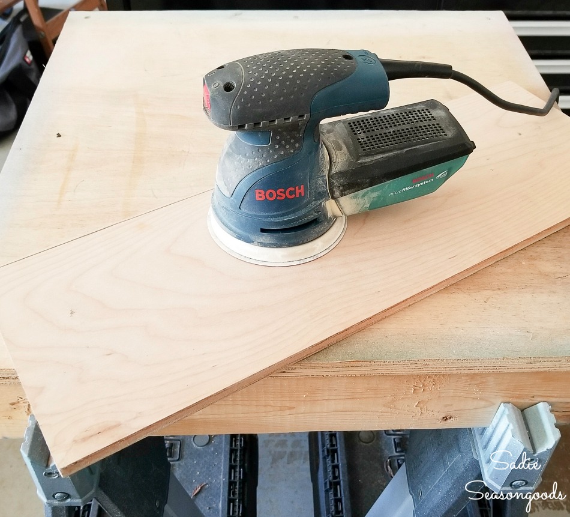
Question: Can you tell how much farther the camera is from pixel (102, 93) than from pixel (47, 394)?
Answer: 29.2 centimeters

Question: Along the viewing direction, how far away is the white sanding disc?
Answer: 69.2 centimeters

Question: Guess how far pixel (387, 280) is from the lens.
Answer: 68.5 centimeters

